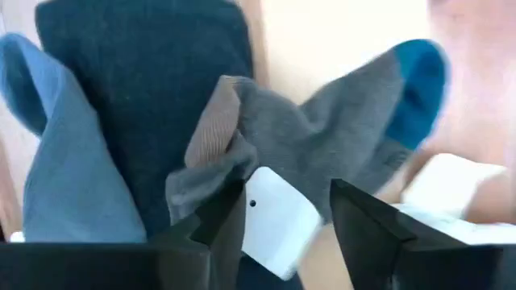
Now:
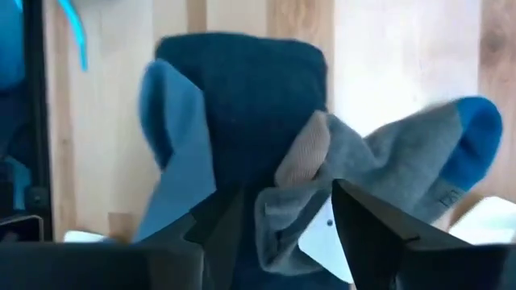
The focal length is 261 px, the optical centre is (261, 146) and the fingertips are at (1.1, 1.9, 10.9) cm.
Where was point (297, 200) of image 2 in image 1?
[211, 179]
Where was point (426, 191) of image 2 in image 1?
[369, 155]
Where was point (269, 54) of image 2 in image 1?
[165, 14]
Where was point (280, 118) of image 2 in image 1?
[185, 88]
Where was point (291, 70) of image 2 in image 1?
[194, 31]
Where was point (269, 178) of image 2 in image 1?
[180, 156]
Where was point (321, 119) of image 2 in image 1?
[228, 85]
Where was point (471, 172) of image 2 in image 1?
[418, 128]
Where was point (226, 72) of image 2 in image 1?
[113, 40]
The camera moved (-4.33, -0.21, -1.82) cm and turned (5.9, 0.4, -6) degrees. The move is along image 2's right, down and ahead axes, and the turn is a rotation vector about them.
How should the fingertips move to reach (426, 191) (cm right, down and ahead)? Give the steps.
Match in image 1: (369, 155)
Lens distortion: small
Corrected for the turn = (369, 155) rotated by (-5.9, -0.4, 6) degrees = (365, 193)
Parallax in x = 365 - 426 = -61 px
Pixels from centre = 365 - 261 = 104 px
Depth = (focal length * move right - pixels from centre * move ahead) / parallax = (261 * (-4.33) - 104 * (-1.82)) / (-61) = (-1130.13 - (-189.28)) / (-61) = -940.85 / (-61) = 15.4 cm
Right of the camera = (x - centre x) * depth / focal length = (426 - 261) * 15.4 / 261 = 9.7 cm
Down from the camera = (y - centre y) * depth / focal length = (191 - 146) * 15.4 / 261 = 2.7 cm
Offset = (right, down, depth) - fingertips = (9.7, 2.7, 15.4) - (1.1, 1.9, 10.9) = (8.6, 0.8, 4.5) cm
Between the fingers? no
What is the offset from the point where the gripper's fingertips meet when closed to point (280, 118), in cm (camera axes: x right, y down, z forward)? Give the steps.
Match in image 1: (185, 88)
Lens distortion: small
Corrected for the turn = (185, 88) rotated by (-5.9, -0.4, 6) degrees = (189, 108)
Parallax in x = 189 - 280 = -91 px
Pixels from centre = 189 - 261 = -72 px
Depth = (focal length * move right - pixels from centre * move ahead) / parallax = (261 * (-4.33) - (-72) * (-1.82)) / (-91) = (-1130.13 - 131.04) / (-91) = -1261.17 / (-91) = 13.9 cm
Right of the camera = (x - centre x) * depth / focal length = (280 - 261) * 13.9 / 261 = 1.0 cm
Down from the camera = (y - centre y) * depth / focal length = (118 - 146) * 13.9 / 261 = -1.5 cm
Offset = (right, down, depth) - fingertips = (1.0, -1.5, 13.9) - (1.1, 1.9, 10.9) = (-0.1, -3.4, 3.0) cm
Between the fingers? no
